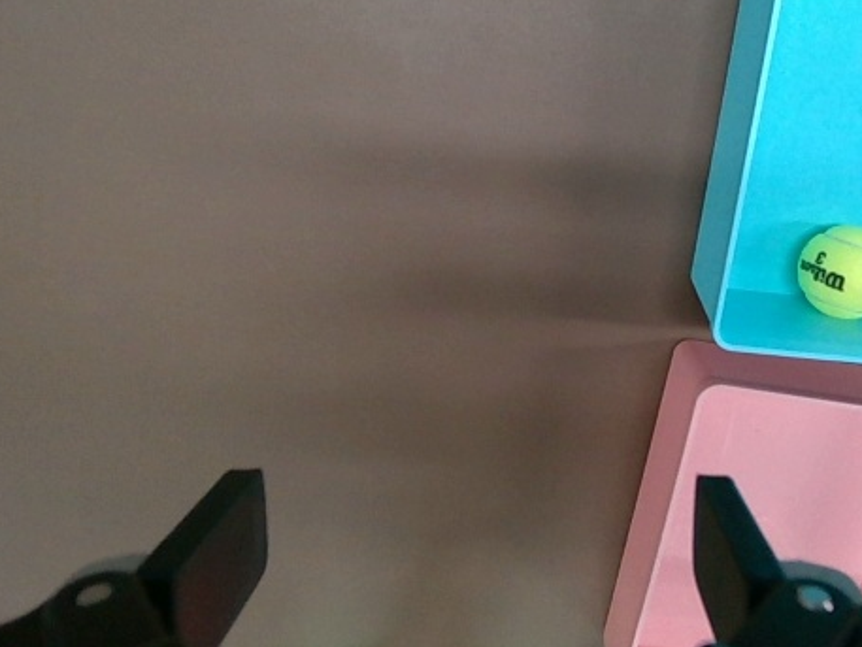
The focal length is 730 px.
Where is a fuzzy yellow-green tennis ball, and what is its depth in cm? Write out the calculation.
Location: (845, 263)
Opposite edges: (847, 225), (847, 317)
Size in pixels = 317 − 225 = 92 px
Actual size ≈ 6.6 cm
Distance from the camera = focal length × actual size / size in pixels = 730 × 6.6 / 92 = 52.4 cm
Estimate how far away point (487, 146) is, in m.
0.53
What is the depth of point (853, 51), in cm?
52.9
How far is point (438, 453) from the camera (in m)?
0.59
